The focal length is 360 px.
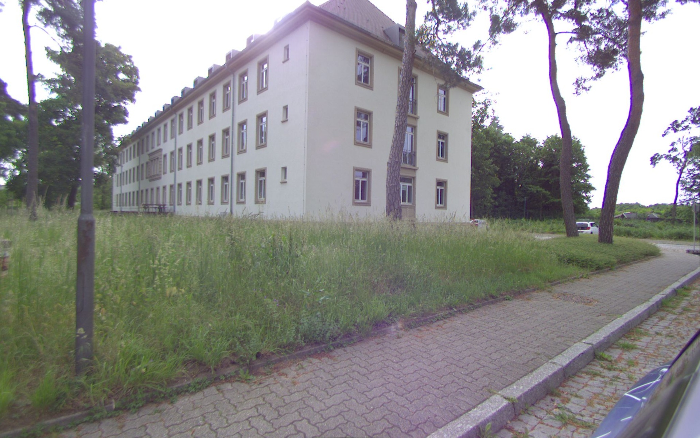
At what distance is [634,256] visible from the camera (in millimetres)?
12486

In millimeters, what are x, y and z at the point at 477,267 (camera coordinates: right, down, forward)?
(2544, 985, 6998)

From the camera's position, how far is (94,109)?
2749 millimetres

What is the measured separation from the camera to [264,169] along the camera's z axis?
2316 cm

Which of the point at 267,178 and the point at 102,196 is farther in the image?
the point at 102,196

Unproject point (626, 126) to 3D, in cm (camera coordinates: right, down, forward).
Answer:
(1111, -334, 1428)

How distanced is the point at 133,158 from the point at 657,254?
60527 mm

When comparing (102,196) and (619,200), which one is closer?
(619,200)

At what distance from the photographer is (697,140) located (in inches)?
1967

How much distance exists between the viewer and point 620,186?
14.5 metres

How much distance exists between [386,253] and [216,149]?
26.8 meters

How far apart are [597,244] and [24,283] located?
15785mm

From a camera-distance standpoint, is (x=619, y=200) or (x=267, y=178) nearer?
(x=619, y=200)

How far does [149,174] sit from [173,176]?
420 inches

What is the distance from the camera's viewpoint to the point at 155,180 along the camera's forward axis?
145ft

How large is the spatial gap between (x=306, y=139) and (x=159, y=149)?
3032cm

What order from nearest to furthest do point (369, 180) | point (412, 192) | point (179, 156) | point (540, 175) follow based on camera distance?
point (369, 180)
point (412, 192)
point (179, 156)
point (540, 175)

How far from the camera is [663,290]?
7.57 m

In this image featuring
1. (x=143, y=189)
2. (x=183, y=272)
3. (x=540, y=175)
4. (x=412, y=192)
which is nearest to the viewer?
(x=183, y=272)

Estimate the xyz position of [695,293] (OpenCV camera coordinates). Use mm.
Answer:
(7615, 1649, 7865)

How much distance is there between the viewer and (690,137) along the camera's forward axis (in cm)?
5506

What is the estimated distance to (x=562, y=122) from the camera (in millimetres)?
21220

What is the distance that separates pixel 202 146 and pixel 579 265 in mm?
29909
